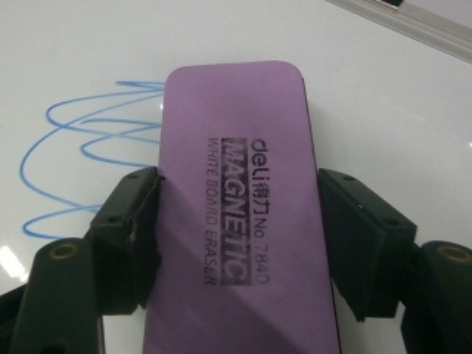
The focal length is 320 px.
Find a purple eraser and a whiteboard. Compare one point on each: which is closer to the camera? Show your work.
Purple eraser: at (241, 301), depth: about 7.6 cm
Whiteboard: at (30, 77), depth: about 16.4 cm
Comparison: 7.6 < 16.4
Answer: purple eraser
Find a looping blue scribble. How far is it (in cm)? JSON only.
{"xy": [146, 90], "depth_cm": 15.3}
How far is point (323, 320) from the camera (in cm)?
7.4
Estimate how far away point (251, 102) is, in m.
0.096
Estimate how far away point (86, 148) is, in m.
0.143
